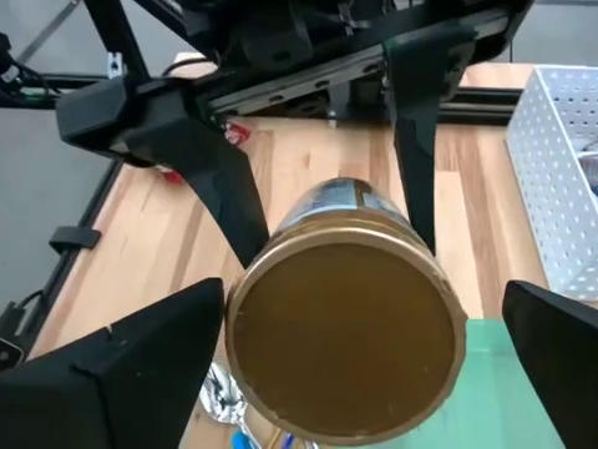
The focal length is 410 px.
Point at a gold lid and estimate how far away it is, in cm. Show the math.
Pixel: (346, 331)
Opposite edges: (259, 254), (443, 401)
Size in pixels = sqrt((443 - 259)**2 + (401 - 254)**2) = 236 px
Physical size ~ 6.0 cm
Distance = focal length * physical size / size in pixels = 410 * 6.0 / 236 = 10.4 cm
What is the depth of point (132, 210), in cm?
55.2
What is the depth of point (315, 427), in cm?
10.6
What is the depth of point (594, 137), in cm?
62.1
